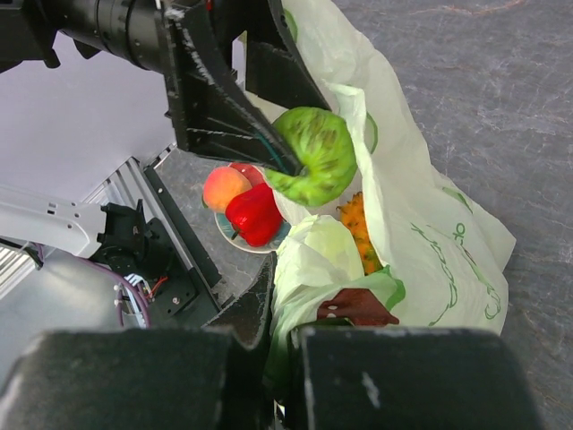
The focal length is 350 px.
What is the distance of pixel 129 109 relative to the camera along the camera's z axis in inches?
28.73

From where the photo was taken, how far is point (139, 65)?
245 millimetres

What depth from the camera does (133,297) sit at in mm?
604

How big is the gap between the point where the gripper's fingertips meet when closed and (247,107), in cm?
11.2

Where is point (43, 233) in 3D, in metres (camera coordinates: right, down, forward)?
(-0.298, 0.022, 0.428)

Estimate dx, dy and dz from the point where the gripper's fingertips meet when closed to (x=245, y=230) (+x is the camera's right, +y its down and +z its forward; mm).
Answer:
(-51, 0, 329)

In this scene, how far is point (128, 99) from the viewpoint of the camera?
28.18 inches

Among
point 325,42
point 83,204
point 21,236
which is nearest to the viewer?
point 325,42

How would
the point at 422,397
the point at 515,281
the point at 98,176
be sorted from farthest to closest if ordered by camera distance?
1. the point at 98,176
2. the point at 515,281
3. the point at 422,397

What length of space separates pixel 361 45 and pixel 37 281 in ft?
2.633

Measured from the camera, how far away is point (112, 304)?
0.621 metres

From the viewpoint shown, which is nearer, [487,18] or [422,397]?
[422,397]

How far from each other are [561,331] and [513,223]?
0.124 metres

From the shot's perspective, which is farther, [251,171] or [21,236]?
[251,171]

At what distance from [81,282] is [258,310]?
2.353 feet

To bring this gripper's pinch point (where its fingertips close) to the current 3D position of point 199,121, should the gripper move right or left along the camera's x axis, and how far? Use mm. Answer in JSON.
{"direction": "left", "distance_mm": 56}

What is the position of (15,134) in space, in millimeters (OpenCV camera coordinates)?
(-501, -151, 644)

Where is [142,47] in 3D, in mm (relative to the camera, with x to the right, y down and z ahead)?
(-93, -111, 227)

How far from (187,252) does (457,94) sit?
494mm

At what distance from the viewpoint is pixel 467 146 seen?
473mm

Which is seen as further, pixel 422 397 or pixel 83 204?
pixel 83 204

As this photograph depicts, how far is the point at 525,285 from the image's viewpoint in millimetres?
378

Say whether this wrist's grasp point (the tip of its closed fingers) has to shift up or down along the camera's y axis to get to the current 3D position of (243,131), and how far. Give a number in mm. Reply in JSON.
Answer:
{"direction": "up", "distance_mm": 76}

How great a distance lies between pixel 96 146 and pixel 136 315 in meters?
0.383

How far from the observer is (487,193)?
0.437m

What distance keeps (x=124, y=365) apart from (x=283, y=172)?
0.218m

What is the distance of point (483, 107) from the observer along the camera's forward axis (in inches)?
19.22
